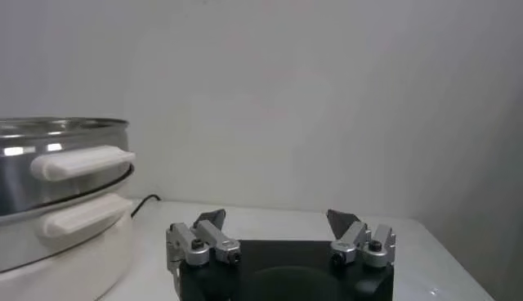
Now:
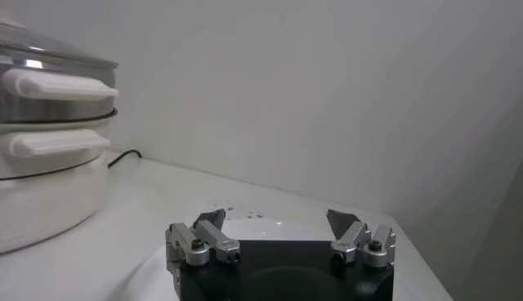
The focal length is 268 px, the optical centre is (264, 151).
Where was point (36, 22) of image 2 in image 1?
[45, 90]
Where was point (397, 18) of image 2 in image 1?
[385, 26]
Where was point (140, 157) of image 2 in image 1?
[159, 200]
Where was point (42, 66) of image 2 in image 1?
[61, 147]
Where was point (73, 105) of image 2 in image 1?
[93, 175]
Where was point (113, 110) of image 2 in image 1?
[130, 166]
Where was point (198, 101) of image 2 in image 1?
[206, 138]
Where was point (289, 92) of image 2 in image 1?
[293, 115]
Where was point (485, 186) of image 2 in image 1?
[508, 175]
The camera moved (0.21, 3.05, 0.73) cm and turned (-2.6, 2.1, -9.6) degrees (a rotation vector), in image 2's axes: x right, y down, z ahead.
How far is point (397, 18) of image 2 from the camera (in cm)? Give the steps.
In image 1: (385, 26)
Lens distortion: small
Corrected for the turn = (385, 26) rotated by (2.6, -2.1, 9.6) degrees = (396, 35)
Shift in y = 35 − 18 = 17 px
Pixels from centre = 35 − 151 = -116 px
Depth = (focal length × move down − pixels from centre × move ahead) ÷ shift = (268 × 3.05 − (-116) × 0.73) ÷ 17 = (817.4 − (-84.68)) ÷ 17 = 902.08 ÷ 17 = 53.1 cm
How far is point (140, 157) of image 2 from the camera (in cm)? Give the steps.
In image 1: (159, 200)
Lens distortion: small
Corrected for the turn = (159, 200) rotated by (2.6, -2.1, 9.6) degrees = (142, 169)
Shift in y = 169 − 157 = 12 px
Pixels from centre = 169 − 151 = 18 px
Depth = (focal length × move down − pixels from centre × move ahead) ÷ shift = (268 × 3.05 − 18 × 0.73) ÷ 12 = (817.4 − 13.14) ÷ 12 = 804.26 ÷ 12 = 67.0 cm
